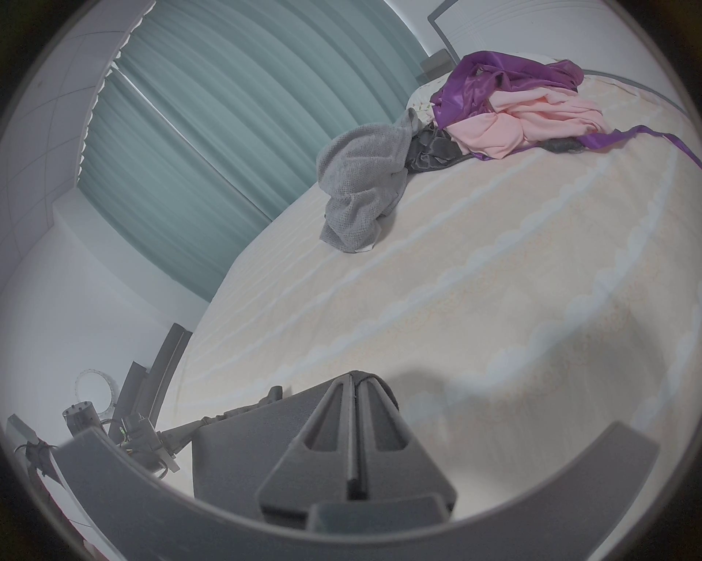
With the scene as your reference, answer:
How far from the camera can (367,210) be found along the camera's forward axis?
213 mm

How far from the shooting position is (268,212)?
144.1 cm

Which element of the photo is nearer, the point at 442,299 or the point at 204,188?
the point at 442,299

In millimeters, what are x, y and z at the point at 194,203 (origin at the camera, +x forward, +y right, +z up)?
(1289, -1358, 670)

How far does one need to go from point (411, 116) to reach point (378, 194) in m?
0.202

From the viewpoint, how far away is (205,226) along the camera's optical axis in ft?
4.759

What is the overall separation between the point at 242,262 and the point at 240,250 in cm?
88.2

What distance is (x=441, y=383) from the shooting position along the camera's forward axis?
0.325 feet

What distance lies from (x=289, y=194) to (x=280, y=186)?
3.54 inches

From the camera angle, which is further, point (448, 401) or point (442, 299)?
point (442, 299)

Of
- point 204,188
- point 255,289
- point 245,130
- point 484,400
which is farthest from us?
point 204,188

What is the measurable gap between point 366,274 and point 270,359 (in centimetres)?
16.5

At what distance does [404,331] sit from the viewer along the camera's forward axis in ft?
0.455

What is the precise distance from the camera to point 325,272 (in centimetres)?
26.8

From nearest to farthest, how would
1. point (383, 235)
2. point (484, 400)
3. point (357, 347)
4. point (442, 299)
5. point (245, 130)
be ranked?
1. point (484, 400)
2. point (442, 299)
3. point (357, 347)
4. point (383, 235)
5. point (245, 130)

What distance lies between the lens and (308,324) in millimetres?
222

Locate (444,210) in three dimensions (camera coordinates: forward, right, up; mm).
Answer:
(191, 104, 79)

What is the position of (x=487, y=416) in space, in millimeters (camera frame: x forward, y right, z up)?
(72, 72, -71)

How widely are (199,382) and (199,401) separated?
7.4cm

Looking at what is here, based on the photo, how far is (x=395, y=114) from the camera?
1.011 metres

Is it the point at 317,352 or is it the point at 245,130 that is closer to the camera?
the point at 317,352

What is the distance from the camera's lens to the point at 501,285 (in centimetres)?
10.8

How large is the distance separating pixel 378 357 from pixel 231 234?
1.847 meters
